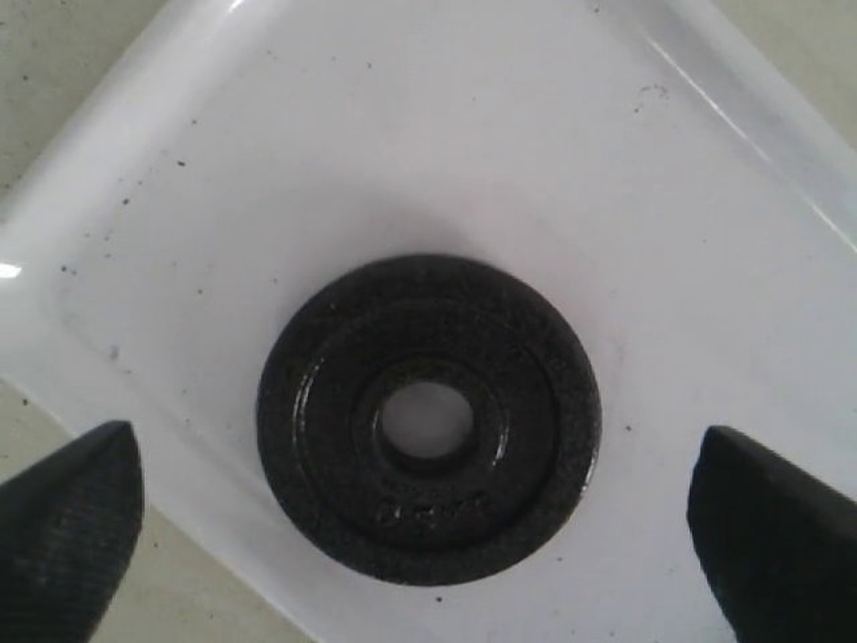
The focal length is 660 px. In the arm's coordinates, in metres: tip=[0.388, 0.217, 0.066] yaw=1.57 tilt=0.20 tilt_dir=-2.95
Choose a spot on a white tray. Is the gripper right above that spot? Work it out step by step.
White tray: at (613, 153)
Going straight down, the gripper lands at: (429, 380)
Gap right in the image ~ 0.047 m
Gap up in the image ~ 0.061 m
Image right, in the arm's axes = (cos(yaw), sin(yaw)) = (cos(1.57), sin(1.57)) = (0.001, 1.000)
Image up, in the arm's axes = (-sin(yaw), cos(yaw)) = (-1.000, 0.001)
Move = gap right * image right + gap up * image up = 0.047 * (0.001, 1.000) + 0.061 * (-1.000, 0.001) = (-0.061, 0.047) m
Goal = tip + move = (0.388, 0.217) + (-0.061, 0.047) = (0.327, 0.264) m
Distance to move = sqrt((-0.061)**2 + 0.047**2) = 0.077 m
Lined up (within 0.02 m)? 0.077 >= 0.02, so no
